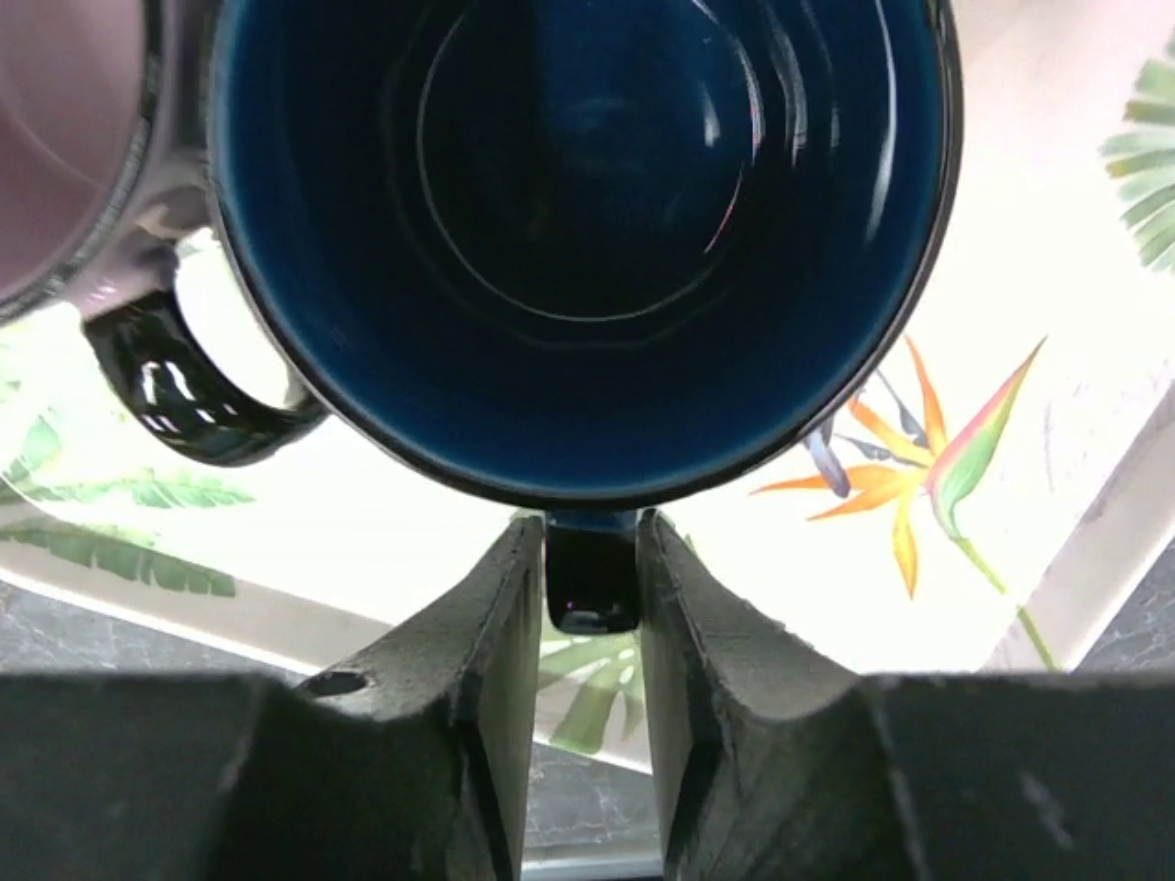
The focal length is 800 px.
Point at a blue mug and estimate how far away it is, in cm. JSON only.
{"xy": [582, 206], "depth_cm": 14.5}
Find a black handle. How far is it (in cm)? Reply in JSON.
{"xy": [182, 399], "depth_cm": 11.2}
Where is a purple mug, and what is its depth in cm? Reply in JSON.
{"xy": [15, 155], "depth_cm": 15.2}
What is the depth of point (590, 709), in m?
0.227
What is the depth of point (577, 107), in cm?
14.1
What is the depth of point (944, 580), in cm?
21.7
